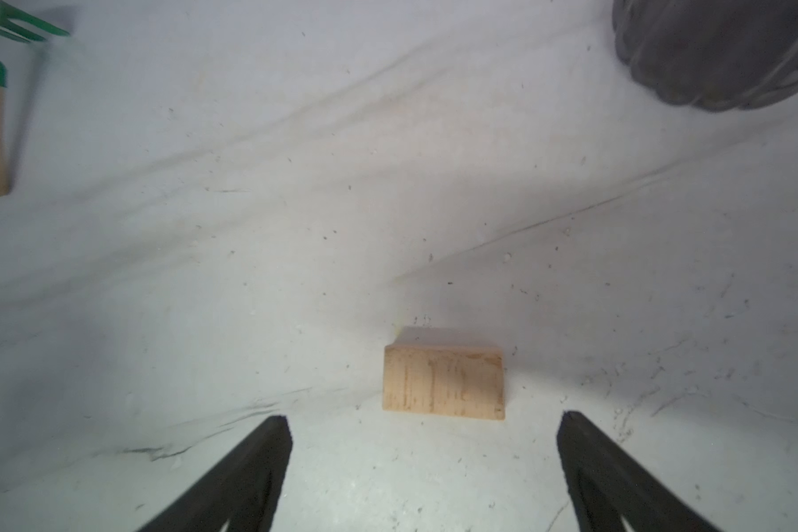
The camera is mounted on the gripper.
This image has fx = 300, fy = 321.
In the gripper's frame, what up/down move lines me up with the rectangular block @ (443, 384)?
down: 2.6 cm
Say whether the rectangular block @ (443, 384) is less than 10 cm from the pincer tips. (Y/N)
Y
